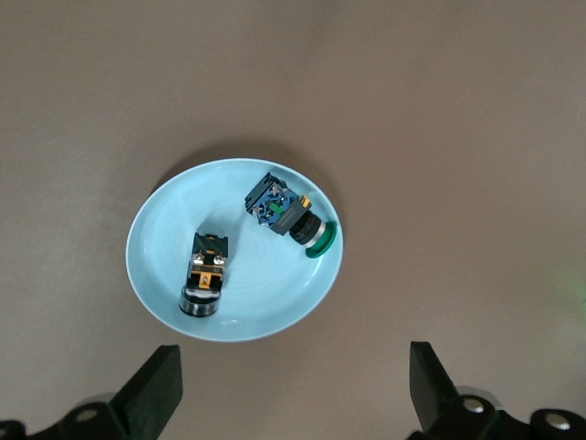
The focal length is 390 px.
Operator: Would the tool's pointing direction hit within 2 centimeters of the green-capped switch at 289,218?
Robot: No
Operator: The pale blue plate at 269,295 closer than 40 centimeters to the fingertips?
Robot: Yes
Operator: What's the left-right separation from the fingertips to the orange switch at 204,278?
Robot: Left 8.8 centimeters
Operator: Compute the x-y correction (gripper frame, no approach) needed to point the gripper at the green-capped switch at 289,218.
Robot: Left 1.7 centimeters, then up 3.7 centimeters
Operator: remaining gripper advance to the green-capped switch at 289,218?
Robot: 15.8 centimeters
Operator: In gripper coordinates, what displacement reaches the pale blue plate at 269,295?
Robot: Left 4.2 centimeters, then down 4.8 centimeters, then forward 21.8 centimeters
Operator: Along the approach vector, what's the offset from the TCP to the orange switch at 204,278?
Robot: 15.7 centimeters
